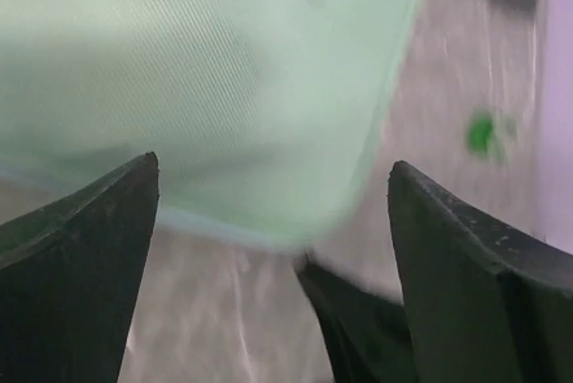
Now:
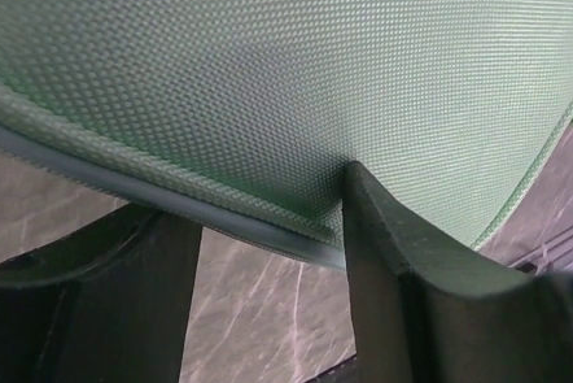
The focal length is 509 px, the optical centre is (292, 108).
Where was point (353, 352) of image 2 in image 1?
out of view
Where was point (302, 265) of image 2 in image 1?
[239, 291]
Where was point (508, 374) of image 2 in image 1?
on the gripper
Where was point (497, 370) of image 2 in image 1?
on the gripper
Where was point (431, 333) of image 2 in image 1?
on the gripper
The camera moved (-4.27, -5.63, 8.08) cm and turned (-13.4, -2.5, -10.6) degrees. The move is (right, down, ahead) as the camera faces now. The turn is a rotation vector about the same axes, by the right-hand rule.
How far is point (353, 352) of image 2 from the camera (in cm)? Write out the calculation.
Same point in image 1: out of view, so can't triangulate
Depth by eye: about 38.5 cm
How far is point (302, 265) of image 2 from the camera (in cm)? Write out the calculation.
Same point in image 1: (239, 291)
Lens distortion: small
Corrected for the turn = (239, 291) rotated by (13.4, 2.5, 10.6) degrees = (243, 155)
Parallax in y = 155 - 265 = -110 px
Pixels from centre = 155 - 108 = 47 px
Depth = (focal length * move down - pixels from centre * move ahead) / parallax = (509 * (-5.63) - 47 * 8.08) / (-110) = (-2865.67 - 379.76) / (-110) = -3245.43 / (-110) = 29.5 cm
